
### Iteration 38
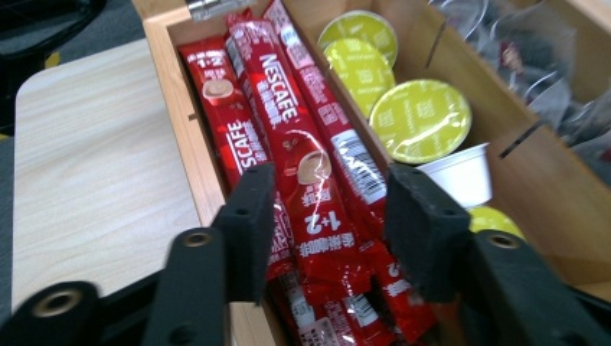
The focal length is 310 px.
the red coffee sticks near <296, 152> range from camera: 5.0 inches

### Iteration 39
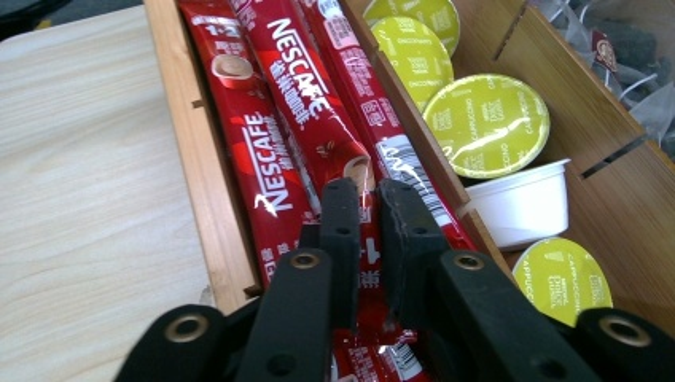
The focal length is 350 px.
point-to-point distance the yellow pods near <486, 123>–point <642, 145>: 2.1 inches
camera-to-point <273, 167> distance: 4.5 inches
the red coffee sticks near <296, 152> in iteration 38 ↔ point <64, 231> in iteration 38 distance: 7.0 inches
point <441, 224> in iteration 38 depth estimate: 2.8 inches
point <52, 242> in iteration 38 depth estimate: 7.9 inches
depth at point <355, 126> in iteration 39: 4.7 inches
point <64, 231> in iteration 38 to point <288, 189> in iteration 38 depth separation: 3.1 inches
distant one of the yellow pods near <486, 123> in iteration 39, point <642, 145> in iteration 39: the yellow pods near <486, 123> in iteration 39
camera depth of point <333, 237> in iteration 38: 4.4 inches
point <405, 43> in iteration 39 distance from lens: 6.6 inches
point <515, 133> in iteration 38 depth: 5.8 inches
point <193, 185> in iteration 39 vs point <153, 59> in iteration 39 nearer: point <193, 185> in iteration 39
